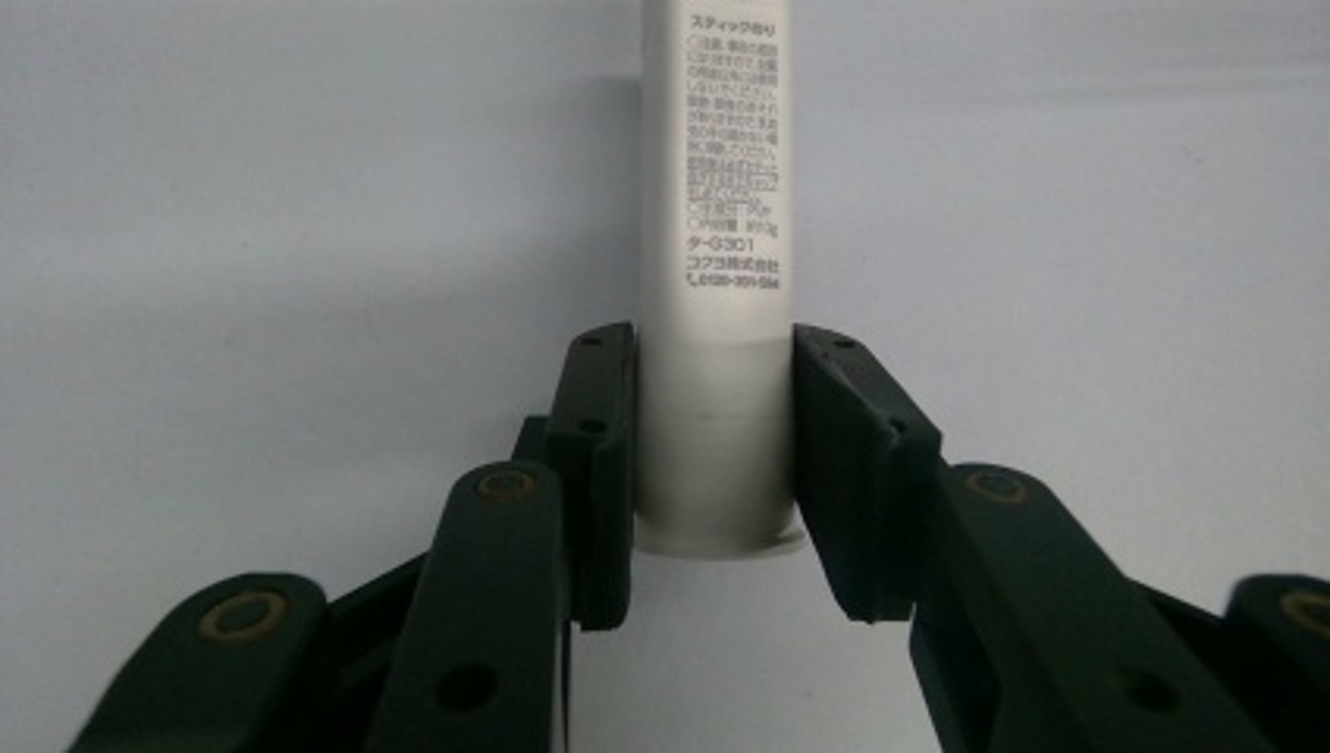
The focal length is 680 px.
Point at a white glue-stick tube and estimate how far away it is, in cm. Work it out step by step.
Pixel: (713, 337)
Edge pixels: (644, 279), (788, 279)
Size in pixels = 788 − 644 = 144 px
Physical size ≈ 2.1 cm
Distance from the camera = focal length × physical size / size in pixels = 680 × 2.1 / 144 = 9.9 cm
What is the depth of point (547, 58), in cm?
12.6
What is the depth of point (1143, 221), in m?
0.167
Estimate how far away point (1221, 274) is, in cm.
17.5
